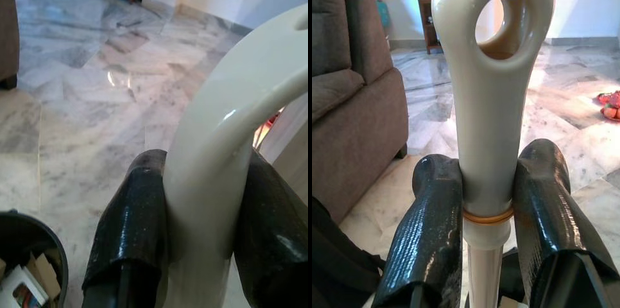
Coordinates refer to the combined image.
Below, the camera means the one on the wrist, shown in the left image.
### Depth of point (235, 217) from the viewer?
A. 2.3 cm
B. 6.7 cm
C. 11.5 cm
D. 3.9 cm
B.

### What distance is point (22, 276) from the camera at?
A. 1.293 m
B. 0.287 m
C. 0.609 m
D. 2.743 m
C.

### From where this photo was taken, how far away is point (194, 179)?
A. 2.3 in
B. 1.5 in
A.

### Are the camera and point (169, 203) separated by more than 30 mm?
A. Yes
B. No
A.

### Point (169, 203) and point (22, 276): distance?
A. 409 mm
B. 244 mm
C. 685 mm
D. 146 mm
C.

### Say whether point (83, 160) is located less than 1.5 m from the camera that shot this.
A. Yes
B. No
A.

